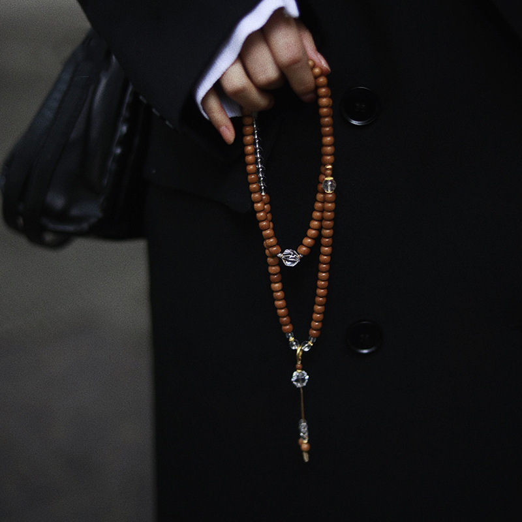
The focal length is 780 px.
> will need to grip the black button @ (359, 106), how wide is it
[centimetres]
2.6cm.
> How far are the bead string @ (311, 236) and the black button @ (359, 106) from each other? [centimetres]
9.8cm.
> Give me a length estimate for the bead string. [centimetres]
28.6cm.
